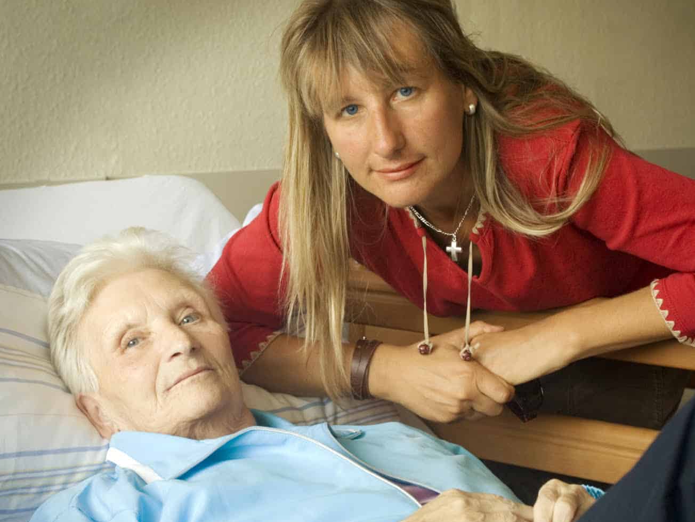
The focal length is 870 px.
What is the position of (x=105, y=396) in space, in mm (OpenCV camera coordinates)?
(-381, 213, 1383)

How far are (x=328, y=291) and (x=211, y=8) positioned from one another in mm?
1145

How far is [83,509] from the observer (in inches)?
47.5

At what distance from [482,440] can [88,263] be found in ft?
2.72

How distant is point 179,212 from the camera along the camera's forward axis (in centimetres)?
201

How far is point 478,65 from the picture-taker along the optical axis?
4.54 feet

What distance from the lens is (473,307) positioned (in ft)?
5.37

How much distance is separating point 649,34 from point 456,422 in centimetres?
210

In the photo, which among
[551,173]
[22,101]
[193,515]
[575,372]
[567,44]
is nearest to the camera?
[193,515]

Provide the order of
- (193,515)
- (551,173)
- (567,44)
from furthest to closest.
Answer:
(567,44), (551,173), (193,515)

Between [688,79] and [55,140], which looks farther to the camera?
[688,79]

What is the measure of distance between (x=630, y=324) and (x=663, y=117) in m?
2.11

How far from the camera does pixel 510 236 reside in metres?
1.45

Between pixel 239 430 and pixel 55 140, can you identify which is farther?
pixel 55 140

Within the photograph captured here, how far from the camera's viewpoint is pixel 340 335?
62.4 inches

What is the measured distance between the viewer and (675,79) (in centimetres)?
328

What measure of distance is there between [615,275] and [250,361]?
0.69 metres

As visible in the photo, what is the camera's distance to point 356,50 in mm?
1268

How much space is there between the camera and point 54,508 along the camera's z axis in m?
1.23

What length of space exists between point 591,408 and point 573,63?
1761 mm

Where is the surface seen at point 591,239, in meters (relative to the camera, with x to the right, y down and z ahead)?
(0.41, -0.04, 1.47)

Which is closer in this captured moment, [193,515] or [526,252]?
[193,515]

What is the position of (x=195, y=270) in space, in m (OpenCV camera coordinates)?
(-0.28, 0.02, 1.59)
